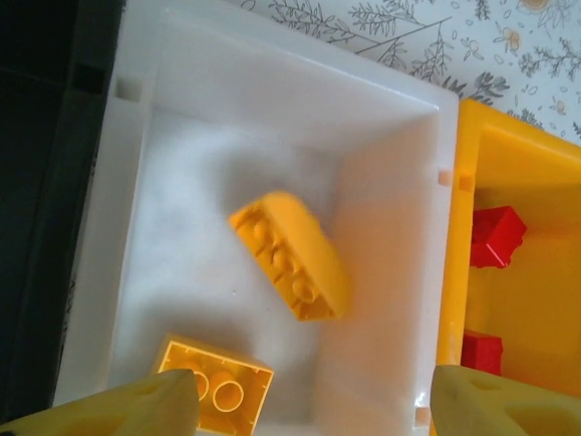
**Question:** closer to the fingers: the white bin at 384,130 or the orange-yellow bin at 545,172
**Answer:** The answer is the white bin.

